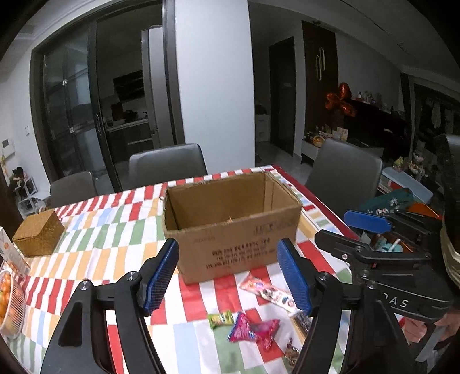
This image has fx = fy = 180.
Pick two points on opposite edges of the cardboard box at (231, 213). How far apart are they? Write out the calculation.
Real span ≈ 19.8 cm
Edges: (225, 178), (242, 271)
Span in the image = √((242 − 225)² + (271 − 178)²) = 95 px
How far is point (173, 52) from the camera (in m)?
0.95
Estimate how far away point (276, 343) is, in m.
0.21
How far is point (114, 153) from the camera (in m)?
2.92
